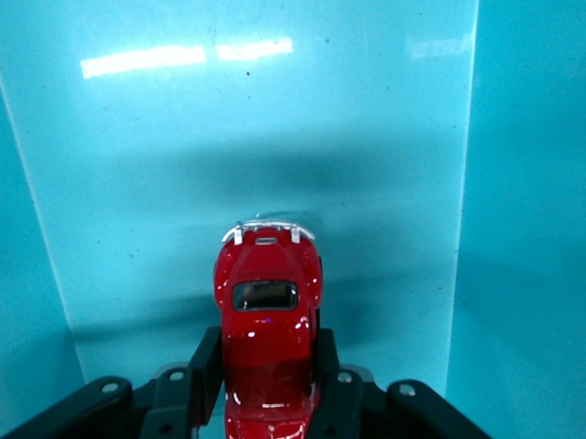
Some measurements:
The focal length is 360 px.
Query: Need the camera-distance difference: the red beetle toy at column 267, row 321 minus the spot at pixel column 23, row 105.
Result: -30 millimeters
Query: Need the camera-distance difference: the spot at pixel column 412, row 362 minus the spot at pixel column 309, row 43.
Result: 59 millimeters
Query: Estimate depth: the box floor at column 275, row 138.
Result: 176 millimeters
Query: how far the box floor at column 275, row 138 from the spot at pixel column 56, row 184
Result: 109 millimeters
